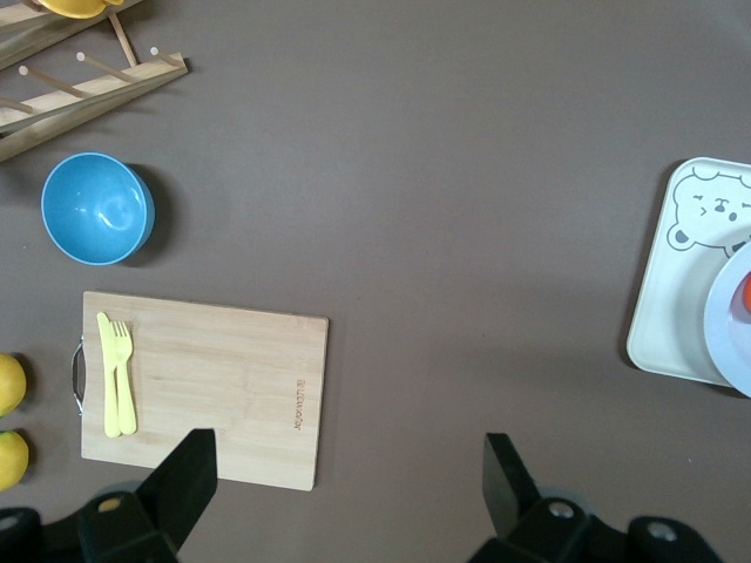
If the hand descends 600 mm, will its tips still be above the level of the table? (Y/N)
N
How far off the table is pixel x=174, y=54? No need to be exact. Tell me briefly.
Its height is 15 mm.
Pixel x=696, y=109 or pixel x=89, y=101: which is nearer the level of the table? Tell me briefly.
Pixel x=696, y=109 is lower.
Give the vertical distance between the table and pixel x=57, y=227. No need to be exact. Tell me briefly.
It's 46 mm up.
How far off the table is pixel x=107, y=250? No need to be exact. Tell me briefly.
Its height is 26 mm.
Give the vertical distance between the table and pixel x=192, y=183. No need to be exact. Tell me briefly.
Its height is 0 mm.
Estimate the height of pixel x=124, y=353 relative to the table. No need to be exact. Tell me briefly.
It's 17 mm up.
